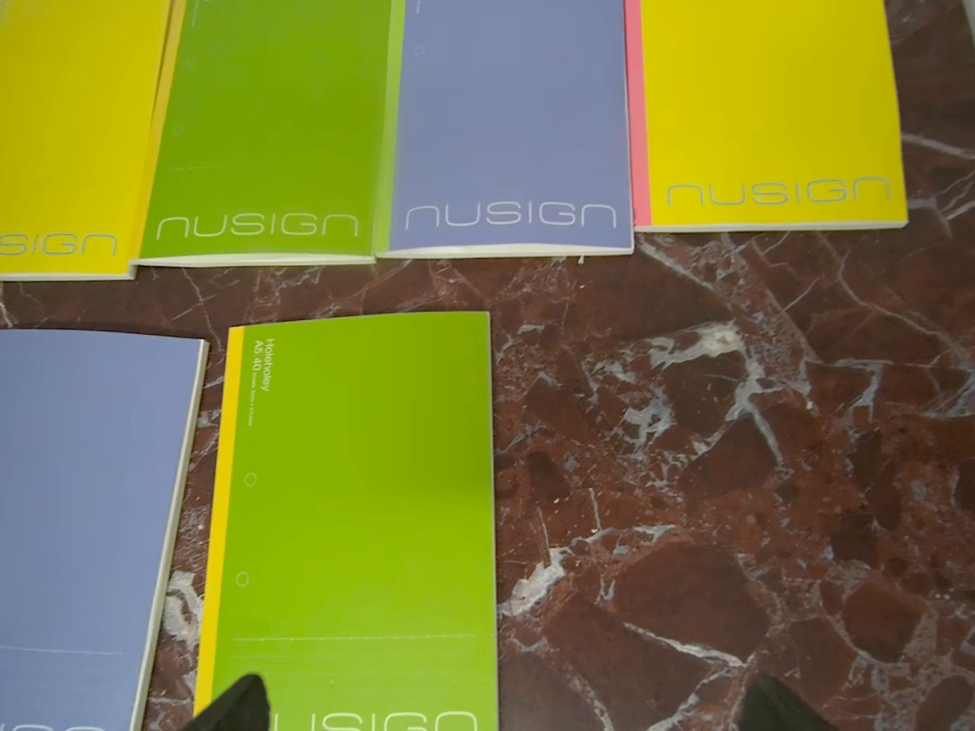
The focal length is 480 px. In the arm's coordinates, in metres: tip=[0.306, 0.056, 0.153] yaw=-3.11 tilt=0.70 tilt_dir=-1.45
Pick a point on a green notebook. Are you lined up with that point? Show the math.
Green notebook: at (351, 557)
Going straight down, the gripper lands at: (526, 604)
Gap right in the image ≈ -0.090 m
Gap up in the image ≈ 0.020 m
Image right, in the arm's axes = (cos(yaw), sin(yaw)) = (cos(-3.11), sin(-3.11)) = (-1.000, -0.032)
Image up, in the arm's axes = (-sin(yaw), cos(yaw)) = (0.032, -1.000)
Move = gap right * image right + gap up * image up = -0.090 * (-1.000, -0.032) + 0.020 * (0.032, -1.000) = (0.091, -0.017) m
Target = tip + move = (0.306, 0.056) + (0.091, -0.017) = (0.397, 0.039) m
Length of the move = sqrt(0.091^2 + (-0.017)^2) = 0.093 m
Lined up (within 0.02 m)? 0.093 >= 0.02, so no
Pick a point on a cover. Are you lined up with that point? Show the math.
Cover: at (6, 683)
Going straight down, the gripper lands at: (526, 604)
Gap right in the image ≈ -0.264 m
Gap up in the image ≈ -0.041 m
Image right, in the arm's axes = (cos(yaw), sin(yaw)) = (cos(-3.11), sin(-3.11)) = (-1.000, -0.032)
Image up, in the arm's axes = (-sin(yaw), cos(yaw)) = (0.032, -1.000)
Move = gap right * image right + gap up * image up = -0.264 * (-1.000, -0.032) + (-0.041) * (0.032, -1.000) = (0.263, 0.049) m
Target = tip + move = (0.306, 0.056) + (0.263, 0.049) = (0.569, 0.105) m
Length of the move = sqrt(0.263^2 + 0.049^2) = 0.268 m
Lined up (within 0.02 m)? 0.268 >= 0.02, so no
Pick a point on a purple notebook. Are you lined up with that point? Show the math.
Purple notebook: at (511, 180)
Going straight down, the gripper lands at: (526, 604)
Gap right in the image ≈ -0.009 m
Gap up in the image ≈ 0.218 m
Image right, in the arm's axes = (cos(yaw), sin(yaw)) = (cos(-3.11), sin(-3.11)) = (-1.000, -0.032)
Image up, in the arm's axes = (-sin(yaw), cos(yaw)) = (0.032, -1.000)
Move = gap right * image right + gap up * image up = -0.009 * (-1.000, -0.032) + 0.218 * (0.032, -1.000) = (0.016, -0.218) m
Target = tip + move = (0.306, 0.056) + (0.016, -0.218) = (0.322, -0.162) m
Length of the move = sqrt(0.016^2 + (-0.218)^2) = 0.219 m
Lined up (within 0.02 m)? 0.219 >= 0.02, so no
